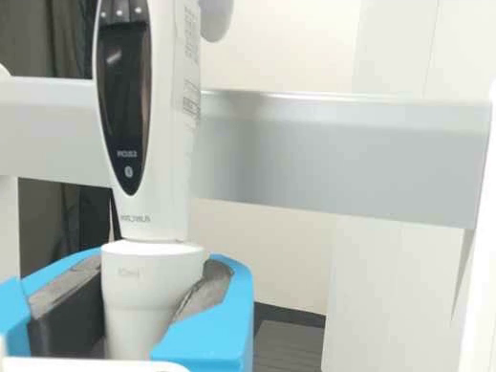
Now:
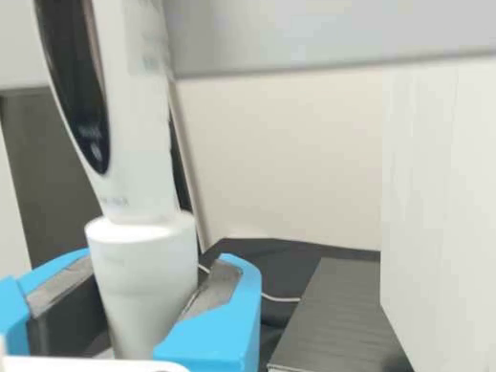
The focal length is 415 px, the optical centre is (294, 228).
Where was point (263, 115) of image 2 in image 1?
hidden
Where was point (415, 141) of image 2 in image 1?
[368, 234]
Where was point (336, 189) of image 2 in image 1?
[281, 250]
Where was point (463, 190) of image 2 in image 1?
[408, 285]
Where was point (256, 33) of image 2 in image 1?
[286, 180]
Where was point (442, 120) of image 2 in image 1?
[393, 225]
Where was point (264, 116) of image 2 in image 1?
hidden
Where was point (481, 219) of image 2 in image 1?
[420, 312]
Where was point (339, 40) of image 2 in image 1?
[346, 196]
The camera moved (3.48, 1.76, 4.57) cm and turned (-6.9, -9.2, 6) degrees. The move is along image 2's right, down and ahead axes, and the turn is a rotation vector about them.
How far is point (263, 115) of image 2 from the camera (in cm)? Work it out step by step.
Match in image 1: hidden, so can't triangulate
Estimated depth ≈ 107.8 cm
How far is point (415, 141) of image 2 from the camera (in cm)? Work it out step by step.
Match in image 1: (368, 234)
Lens distortion: small
Without the rotation = (368, 234) rotated by (6.9, 9.2, -6) degrees = (438, 171)
Disparity in y = 171 - 141 = 30 px
Pixels from centre = 171 - 228 = -57 px
Depth = (focal length * move down - pixels from centre * move ahead) / disparity = (415 * 1.76 - (-57) * 4.57) / 30 = (730.4 - (-260.49)) / 30 = 990.89 / 30 = 33.0 cm
